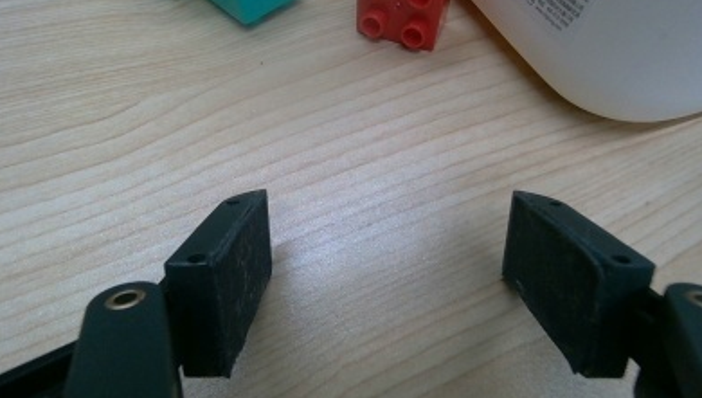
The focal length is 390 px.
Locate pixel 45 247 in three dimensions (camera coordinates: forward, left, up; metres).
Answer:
(0.109, 0.085, -0.014)

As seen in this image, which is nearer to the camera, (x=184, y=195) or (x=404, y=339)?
(x=404, y=339)

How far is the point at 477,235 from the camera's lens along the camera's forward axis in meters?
0.112

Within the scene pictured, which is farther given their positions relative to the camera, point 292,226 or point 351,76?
point 351,76

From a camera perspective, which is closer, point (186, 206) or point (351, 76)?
point (186, 206)

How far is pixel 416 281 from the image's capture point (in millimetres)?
105

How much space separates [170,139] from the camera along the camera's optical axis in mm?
128

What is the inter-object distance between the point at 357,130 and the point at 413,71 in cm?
3.5

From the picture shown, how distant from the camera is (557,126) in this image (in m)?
0.132

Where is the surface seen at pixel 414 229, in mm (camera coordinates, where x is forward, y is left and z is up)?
(112, -18, -9)

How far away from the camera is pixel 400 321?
0.327 ft

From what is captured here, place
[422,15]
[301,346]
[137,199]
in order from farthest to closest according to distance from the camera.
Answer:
[422,15], [137,199], [301,346]

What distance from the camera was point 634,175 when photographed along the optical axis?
122 mm

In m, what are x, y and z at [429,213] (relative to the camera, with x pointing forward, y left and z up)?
(0.115, -0.023, -0.004)

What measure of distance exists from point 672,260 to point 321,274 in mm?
98

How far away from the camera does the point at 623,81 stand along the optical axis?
10.8 centimetres

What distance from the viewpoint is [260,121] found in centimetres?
13.2

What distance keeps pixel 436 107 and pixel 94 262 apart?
0.115 meters

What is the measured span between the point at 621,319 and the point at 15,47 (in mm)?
207

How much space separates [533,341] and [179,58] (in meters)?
0.150

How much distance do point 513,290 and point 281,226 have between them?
0.217 feet

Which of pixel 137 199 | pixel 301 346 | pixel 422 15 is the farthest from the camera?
pixel 422 15

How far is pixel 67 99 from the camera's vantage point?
0.136 m
